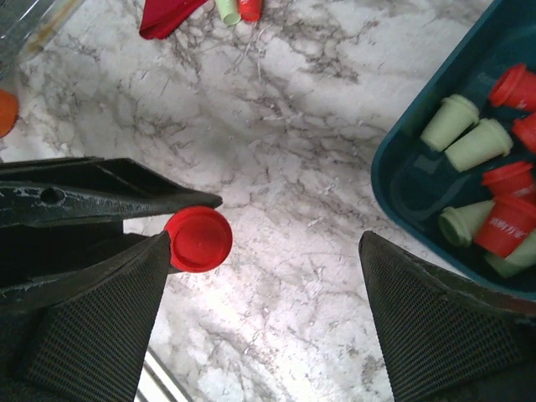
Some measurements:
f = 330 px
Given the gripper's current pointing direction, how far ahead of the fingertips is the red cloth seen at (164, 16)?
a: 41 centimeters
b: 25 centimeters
a
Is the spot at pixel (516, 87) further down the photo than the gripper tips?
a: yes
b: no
b
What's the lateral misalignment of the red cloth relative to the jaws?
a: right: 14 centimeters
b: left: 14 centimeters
b
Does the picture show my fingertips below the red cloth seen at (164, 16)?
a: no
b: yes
b
